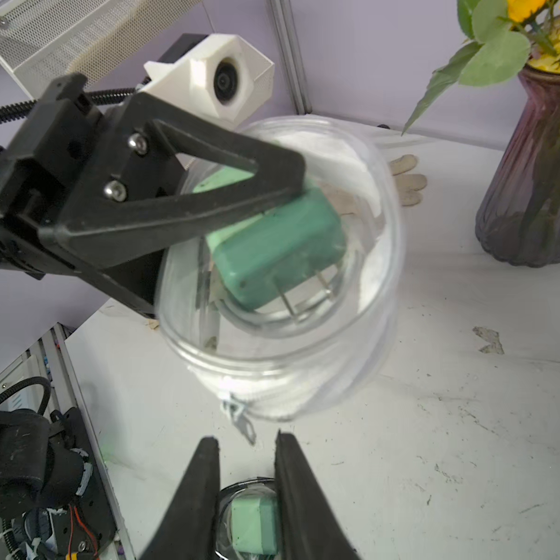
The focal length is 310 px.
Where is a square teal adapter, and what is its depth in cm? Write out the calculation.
Pixel: (271, 251)
Opposite edges: (221, 278), (336, 212)
Span in pixels = sqrt((336 - 221)^2 + (278 - 212)^2) = 133 px
True span ≈ 4.0 cm
Depth = focal length * true span / span in pixels = 310 * 4.0 / 133 = 9.3 cm
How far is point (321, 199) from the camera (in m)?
0.099
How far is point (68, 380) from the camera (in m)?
0.553
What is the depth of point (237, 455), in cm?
37.2
